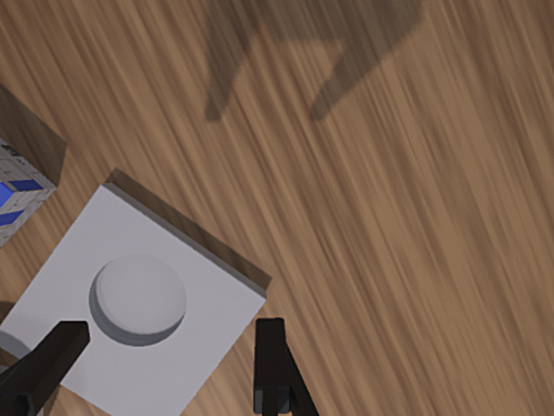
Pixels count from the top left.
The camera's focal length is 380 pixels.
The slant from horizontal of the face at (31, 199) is 90°.
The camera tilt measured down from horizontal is 83°.
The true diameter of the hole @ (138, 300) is 2.1 inches.
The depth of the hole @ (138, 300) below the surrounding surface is 0.3 inches.
